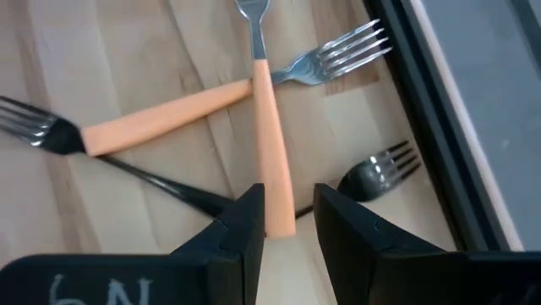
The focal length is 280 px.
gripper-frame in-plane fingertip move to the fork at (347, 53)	4 centimeters to the right and 5 centimeters up
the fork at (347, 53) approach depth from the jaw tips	11 centimeters
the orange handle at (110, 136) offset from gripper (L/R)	11 centimeters to the left
